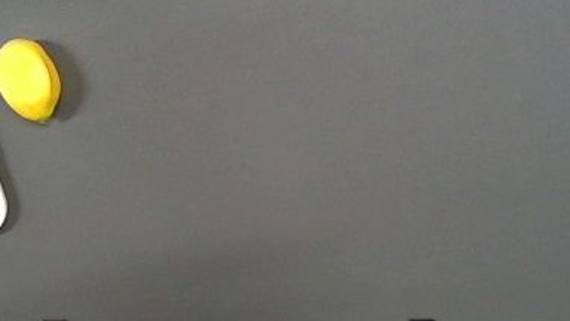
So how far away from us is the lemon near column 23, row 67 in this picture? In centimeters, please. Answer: I'd estimate 57.0 centimeters.
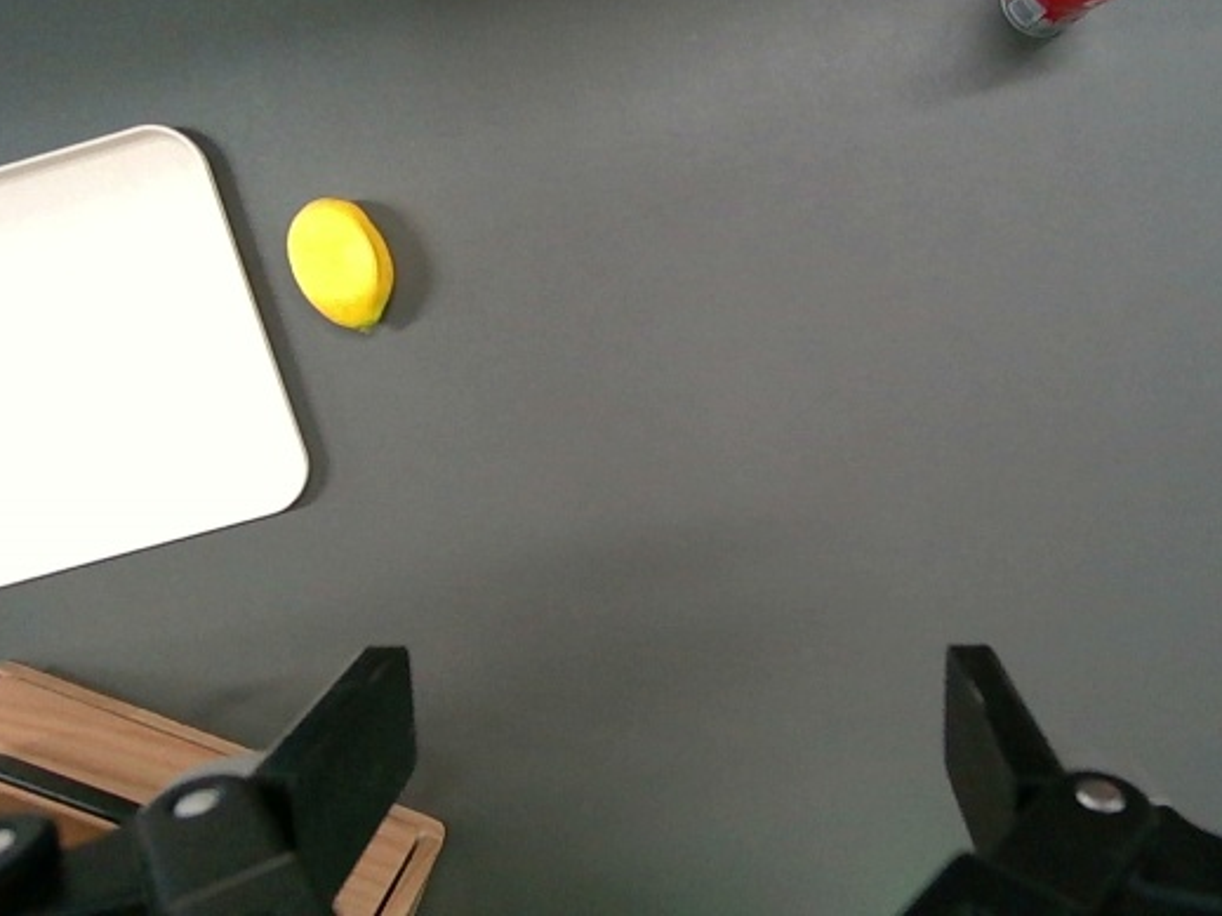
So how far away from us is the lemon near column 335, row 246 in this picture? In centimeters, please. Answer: I'd estimate 56.8 centimeters.
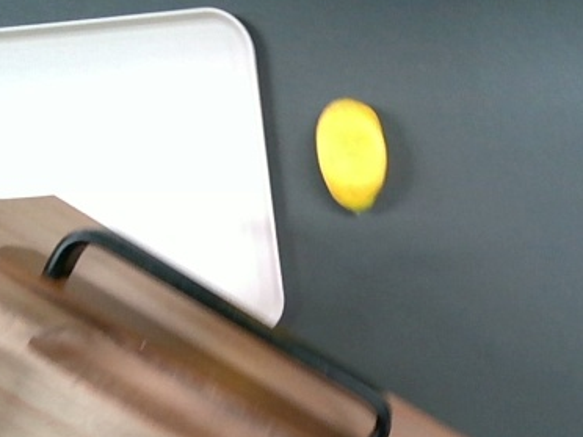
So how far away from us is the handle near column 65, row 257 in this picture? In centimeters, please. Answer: I'd estimate 20.0 centimeters.
